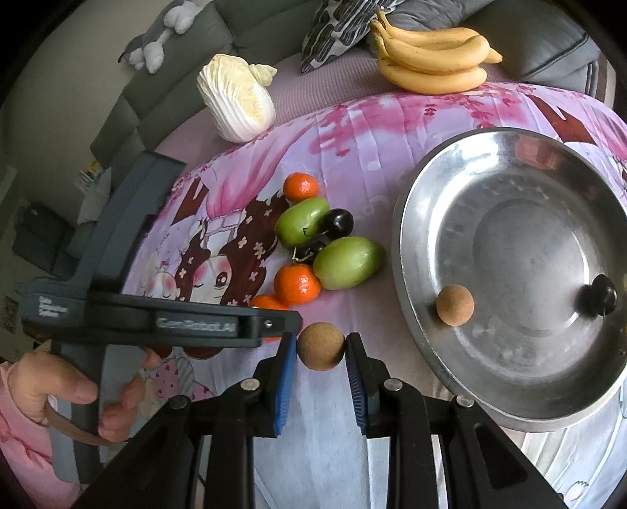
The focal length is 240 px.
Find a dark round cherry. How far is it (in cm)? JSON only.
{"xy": [338, 223], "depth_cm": 19.8}
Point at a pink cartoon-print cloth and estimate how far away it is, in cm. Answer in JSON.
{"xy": [210, 246], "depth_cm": 29.2}
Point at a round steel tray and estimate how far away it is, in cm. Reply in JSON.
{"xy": [501, 212], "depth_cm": 15.2}
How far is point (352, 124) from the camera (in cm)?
26.0
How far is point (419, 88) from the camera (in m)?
0.232
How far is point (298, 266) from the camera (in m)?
0.187
